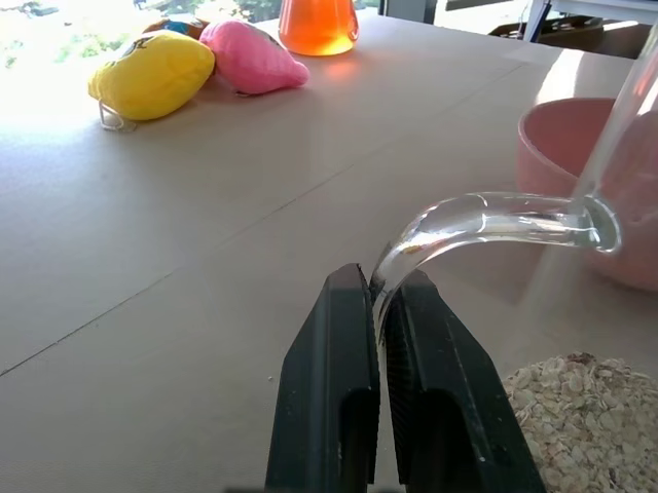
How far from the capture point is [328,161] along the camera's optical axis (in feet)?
0.965

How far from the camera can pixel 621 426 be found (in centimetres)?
11.1

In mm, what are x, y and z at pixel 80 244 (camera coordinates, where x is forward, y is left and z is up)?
(221, 138, 2)

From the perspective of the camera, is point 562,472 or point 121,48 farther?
point 121,48

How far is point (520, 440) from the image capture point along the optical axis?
0.057 metres

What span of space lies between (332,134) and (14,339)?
24.9 centimetres

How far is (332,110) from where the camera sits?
36.7 cm

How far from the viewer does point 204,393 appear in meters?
0.153

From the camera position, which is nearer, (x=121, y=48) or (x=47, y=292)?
(x=47, y=292)

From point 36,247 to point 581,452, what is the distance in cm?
26.1

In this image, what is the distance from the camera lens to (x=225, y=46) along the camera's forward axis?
362 millimetres

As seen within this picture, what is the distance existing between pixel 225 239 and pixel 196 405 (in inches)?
3.89

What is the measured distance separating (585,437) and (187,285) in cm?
16.9

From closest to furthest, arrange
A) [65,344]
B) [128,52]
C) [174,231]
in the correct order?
1. [65,344]
2. [174,231]
3. [128,52]

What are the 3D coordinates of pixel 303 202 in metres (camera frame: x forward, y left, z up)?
(0.254, 0.016, 0.028)

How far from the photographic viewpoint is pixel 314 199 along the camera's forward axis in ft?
0.839

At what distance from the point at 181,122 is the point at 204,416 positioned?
275mm

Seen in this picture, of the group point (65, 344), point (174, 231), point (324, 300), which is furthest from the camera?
point (174, 231)

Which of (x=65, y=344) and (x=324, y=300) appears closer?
(x=324, y=300)

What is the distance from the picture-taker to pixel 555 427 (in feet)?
0.365

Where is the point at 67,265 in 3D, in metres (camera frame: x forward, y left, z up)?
(0.208, 0.137, -0.009)

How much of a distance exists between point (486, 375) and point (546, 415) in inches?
2.67

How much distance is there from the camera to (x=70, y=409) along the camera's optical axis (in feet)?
0.486
